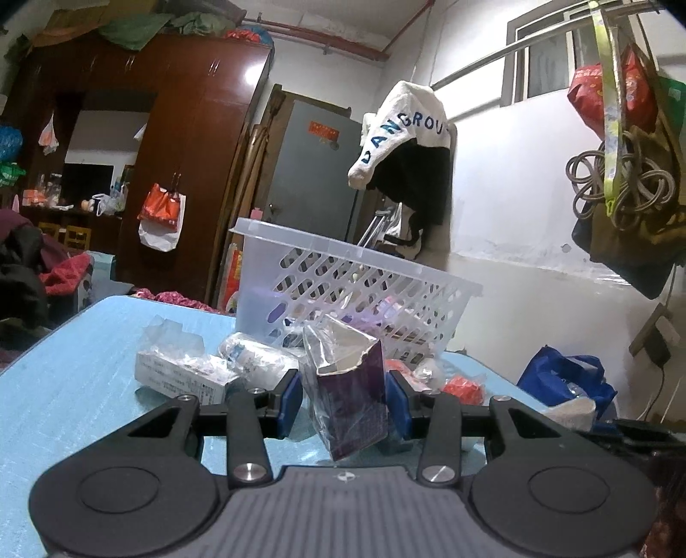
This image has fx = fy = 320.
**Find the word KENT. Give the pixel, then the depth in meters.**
no word KENT visible

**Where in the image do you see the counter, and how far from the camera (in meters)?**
(85, 365), 0.187 meters

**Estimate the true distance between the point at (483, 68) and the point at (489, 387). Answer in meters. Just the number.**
1.572

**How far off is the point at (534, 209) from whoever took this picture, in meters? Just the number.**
0.889

